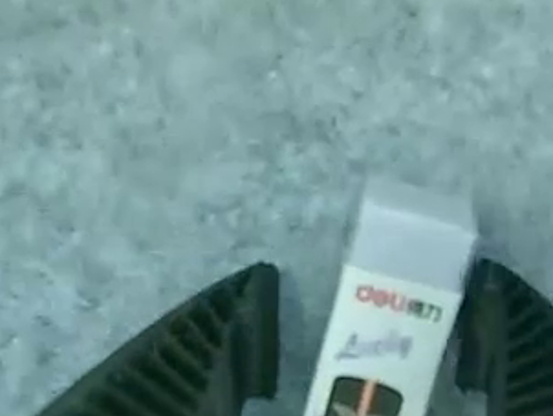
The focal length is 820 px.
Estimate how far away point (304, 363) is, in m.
0.129
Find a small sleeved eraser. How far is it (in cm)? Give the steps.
Pixel: (389, 363)
Endpoints: (316, 372), (427, 402)
Apparent size = sqrt((427 - 316)**2 + (402 - 372)**2) = 115 px
Actual size ~ 1.5 cm
Distance = focal length * actual size / apparent size = 820 * 1.5 / 115 = 10.7 cm
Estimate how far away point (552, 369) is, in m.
0.101
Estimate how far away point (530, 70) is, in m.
0.118
